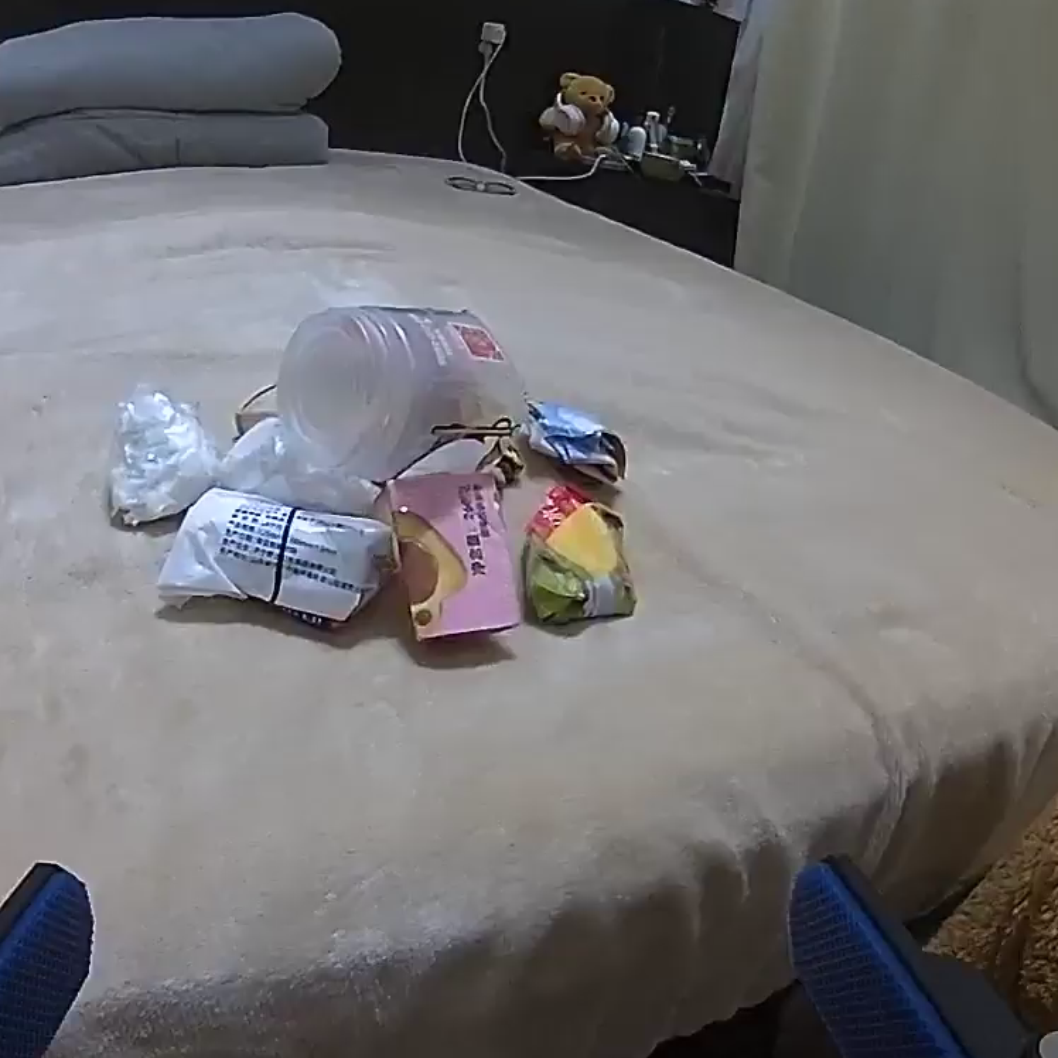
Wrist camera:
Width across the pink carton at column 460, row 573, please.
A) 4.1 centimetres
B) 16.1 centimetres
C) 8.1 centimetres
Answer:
A
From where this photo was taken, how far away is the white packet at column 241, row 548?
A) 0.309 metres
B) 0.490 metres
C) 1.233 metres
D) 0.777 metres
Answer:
A
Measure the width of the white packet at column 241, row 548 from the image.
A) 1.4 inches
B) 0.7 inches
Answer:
A
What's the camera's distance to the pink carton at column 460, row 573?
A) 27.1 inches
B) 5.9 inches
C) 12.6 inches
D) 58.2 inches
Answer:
C
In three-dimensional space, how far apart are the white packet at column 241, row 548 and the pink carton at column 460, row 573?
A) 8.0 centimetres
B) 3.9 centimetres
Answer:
A
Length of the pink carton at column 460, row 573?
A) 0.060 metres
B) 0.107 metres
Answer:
A
